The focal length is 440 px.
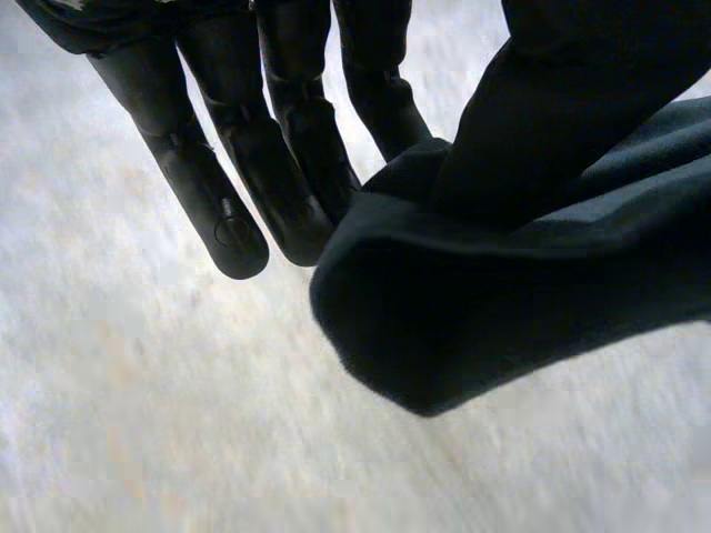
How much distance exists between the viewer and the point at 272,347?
26.23 inches

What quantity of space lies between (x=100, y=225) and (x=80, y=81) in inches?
14.08

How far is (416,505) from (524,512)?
151 mm

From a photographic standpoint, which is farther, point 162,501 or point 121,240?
point 121,240

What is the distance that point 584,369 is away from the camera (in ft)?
2.263

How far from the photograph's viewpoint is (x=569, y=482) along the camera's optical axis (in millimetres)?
612

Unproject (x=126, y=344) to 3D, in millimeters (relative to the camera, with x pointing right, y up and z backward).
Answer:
(-346, -112, -650)

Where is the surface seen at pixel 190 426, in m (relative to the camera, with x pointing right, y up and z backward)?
(-0.232, -0.219, -0.606)

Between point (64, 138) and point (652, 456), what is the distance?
112.5cm

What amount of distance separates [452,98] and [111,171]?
0.659 m

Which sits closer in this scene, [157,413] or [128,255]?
[157,413]

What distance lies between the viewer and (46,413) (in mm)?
600

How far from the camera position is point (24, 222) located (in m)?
0.727

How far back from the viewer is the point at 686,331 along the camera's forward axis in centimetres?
73.4

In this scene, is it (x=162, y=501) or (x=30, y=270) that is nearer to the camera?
(x=162, y=501)

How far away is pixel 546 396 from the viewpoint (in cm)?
66.5

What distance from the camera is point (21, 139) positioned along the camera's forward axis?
2.624ft

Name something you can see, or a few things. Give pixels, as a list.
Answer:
- garment (500, 301)
